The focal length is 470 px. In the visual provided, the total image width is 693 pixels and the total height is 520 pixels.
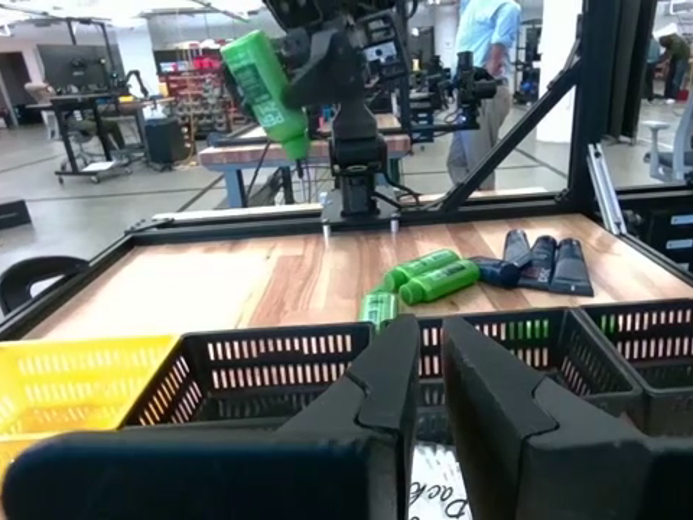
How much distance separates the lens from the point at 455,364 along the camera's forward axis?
8.6 cm

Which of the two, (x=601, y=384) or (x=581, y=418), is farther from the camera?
(x=601, y=384)

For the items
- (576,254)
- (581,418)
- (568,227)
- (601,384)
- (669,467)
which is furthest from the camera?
(568,227)

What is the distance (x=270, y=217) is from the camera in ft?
3.266

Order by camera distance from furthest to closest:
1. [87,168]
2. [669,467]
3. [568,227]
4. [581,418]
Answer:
1. [87,168]
2. [568,227]
3. [581,418]
4. [669,467]

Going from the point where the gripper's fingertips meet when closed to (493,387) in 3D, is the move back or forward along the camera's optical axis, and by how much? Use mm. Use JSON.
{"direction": "back", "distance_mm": 38}

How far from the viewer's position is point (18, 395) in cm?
44.0

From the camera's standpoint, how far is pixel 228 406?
43.5 centimetres

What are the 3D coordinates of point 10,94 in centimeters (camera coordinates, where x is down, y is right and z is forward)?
(-160.1, -323.6, 481.7)

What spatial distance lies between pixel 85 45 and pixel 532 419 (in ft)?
17.449

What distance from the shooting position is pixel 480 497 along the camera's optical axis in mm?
76

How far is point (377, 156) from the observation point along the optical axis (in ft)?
2.474

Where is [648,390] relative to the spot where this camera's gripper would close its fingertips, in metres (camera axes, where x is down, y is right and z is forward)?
(0.064, 0.173, 0.173)

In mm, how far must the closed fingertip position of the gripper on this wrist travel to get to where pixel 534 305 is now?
492

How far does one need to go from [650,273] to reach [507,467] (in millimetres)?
679

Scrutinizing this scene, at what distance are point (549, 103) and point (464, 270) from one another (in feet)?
1.454

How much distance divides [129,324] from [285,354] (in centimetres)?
31.6

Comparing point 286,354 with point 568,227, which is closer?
point 286,354

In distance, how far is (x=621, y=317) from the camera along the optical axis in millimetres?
397

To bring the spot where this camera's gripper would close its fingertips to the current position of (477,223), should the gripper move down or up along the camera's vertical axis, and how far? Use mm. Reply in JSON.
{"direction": "up", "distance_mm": 92}

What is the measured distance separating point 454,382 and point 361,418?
0.032 m

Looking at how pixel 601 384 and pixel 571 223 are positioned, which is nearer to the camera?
pixel 601 384

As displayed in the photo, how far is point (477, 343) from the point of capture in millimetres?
86

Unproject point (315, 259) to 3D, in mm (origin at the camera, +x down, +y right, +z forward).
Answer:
(-1, -51, 799)

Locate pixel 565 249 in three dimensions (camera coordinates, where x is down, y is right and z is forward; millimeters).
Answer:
(-16, 311, 638)

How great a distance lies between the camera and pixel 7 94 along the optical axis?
479.5 cm

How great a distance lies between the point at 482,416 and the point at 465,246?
73.8cm
